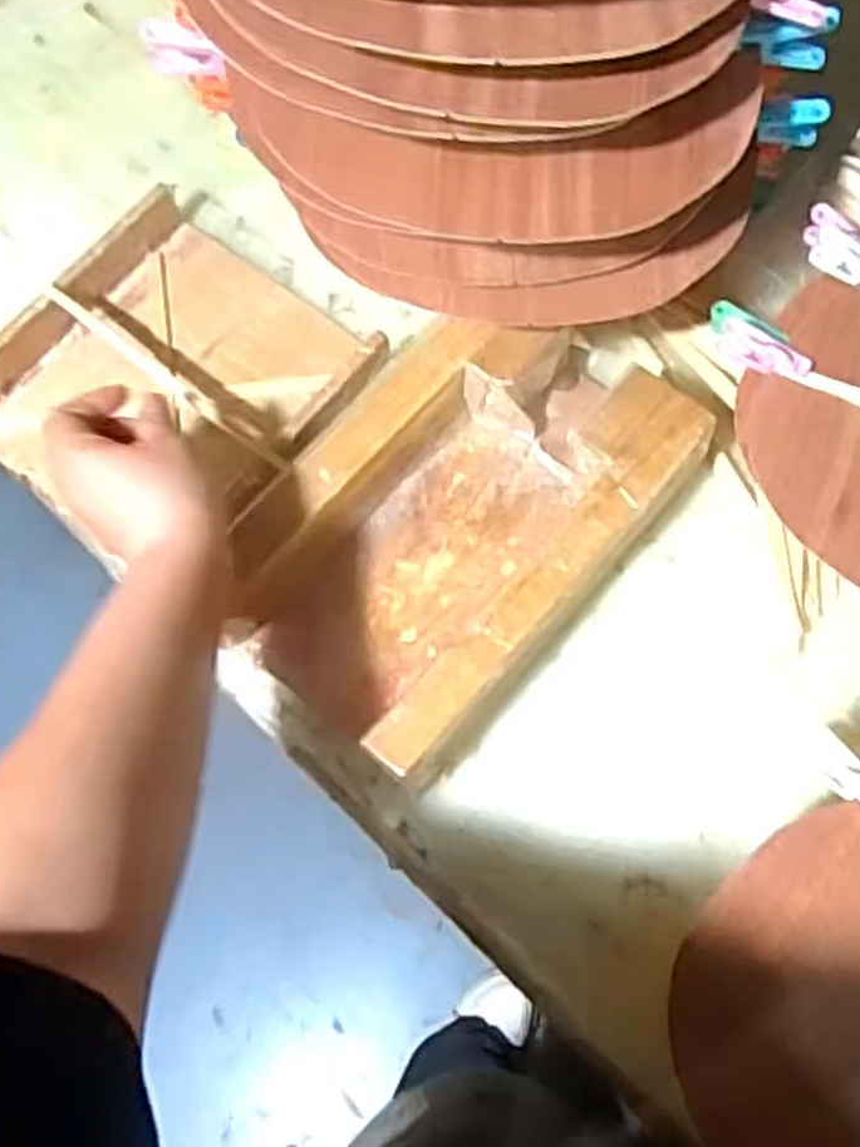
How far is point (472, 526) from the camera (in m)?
0.544
